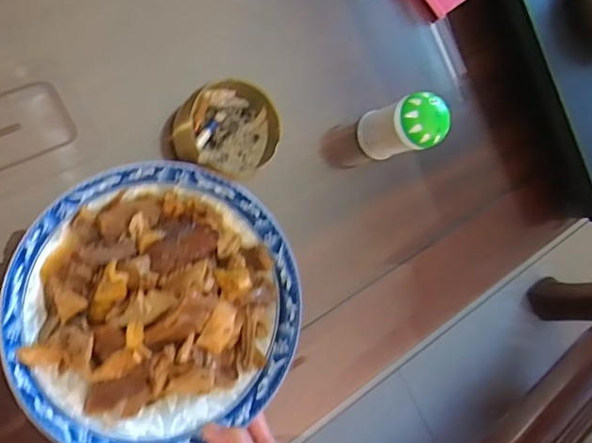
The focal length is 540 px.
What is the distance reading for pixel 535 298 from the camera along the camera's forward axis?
1.346 meters

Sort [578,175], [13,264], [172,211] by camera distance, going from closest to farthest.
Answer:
[13,264]
[172,211]
[578,175]

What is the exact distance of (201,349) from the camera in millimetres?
399

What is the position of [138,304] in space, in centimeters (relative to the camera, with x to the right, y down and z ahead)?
(-11.0, 5.8, 37.7)

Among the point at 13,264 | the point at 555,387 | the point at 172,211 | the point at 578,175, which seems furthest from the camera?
the point at 555,387

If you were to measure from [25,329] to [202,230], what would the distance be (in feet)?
0.452

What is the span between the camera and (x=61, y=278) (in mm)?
381

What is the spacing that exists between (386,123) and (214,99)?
159mm

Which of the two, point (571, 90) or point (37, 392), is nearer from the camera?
point (37, 392)

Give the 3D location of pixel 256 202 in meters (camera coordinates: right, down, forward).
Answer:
(-0.031, -0.015, 0.427)

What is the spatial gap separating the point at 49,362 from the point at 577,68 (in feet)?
1.979

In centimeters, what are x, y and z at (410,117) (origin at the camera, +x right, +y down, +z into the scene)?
(9.6, -8.8, 45.5)

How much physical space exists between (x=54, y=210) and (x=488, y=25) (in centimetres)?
50.2

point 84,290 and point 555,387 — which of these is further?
point 555,387

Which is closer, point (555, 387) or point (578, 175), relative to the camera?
point (578, 175)

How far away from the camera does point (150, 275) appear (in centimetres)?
38.3

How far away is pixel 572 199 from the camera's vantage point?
621 mm

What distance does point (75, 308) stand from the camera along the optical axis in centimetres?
37.3

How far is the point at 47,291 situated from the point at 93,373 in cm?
6.5

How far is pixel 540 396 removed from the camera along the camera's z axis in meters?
0.972

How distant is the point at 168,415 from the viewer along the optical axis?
1.343 ft

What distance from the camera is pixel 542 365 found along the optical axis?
1252 millimetres

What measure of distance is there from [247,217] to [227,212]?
17 mm
